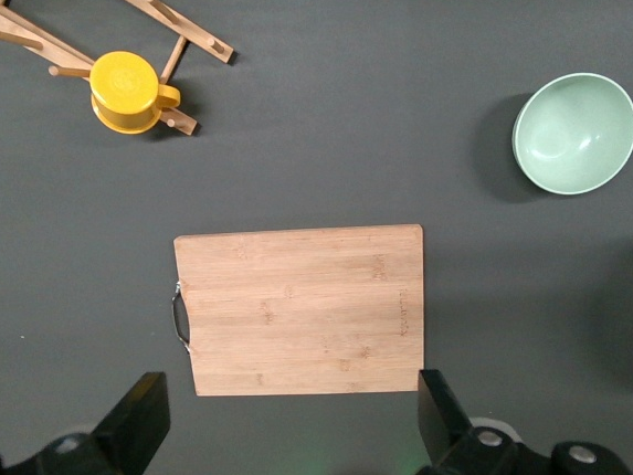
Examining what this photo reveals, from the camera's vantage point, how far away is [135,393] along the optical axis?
0.132 metres

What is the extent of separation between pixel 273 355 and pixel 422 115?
1.257 feet

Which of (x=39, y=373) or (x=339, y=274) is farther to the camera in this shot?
(x=39, y=373)

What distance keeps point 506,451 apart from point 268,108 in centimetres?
50.6

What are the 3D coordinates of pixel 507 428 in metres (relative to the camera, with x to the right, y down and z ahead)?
(0.280, 0.279, 0.620)

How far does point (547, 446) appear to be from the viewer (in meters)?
0.626

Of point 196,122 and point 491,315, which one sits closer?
point 196,122

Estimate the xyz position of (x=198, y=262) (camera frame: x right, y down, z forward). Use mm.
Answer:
(-161, 34, 587)

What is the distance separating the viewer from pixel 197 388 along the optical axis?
2.070ft

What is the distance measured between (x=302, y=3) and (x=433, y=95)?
19.6cm

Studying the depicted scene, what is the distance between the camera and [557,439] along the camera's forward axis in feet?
2.041

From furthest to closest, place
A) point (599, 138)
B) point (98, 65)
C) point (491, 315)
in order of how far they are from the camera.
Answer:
1. point (491, 315)
2. point (599, 138)
3. point (98, 65)

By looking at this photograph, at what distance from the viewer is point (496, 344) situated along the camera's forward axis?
23.45 inches

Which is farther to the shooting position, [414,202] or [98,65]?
[414,202]

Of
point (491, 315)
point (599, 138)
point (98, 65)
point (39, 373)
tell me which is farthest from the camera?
point (39, 373)

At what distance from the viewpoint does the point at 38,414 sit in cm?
66.4

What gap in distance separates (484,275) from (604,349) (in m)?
0.205

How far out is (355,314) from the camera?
588 millimetres

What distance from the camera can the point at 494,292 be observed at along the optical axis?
22.83 inches

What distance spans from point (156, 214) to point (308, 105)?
0.828 ft

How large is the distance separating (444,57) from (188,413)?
614mm

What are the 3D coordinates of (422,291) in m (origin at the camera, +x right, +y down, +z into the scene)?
(0.142, 0.072, 0.573)

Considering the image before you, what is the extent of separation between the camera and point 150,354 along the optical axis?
629mm
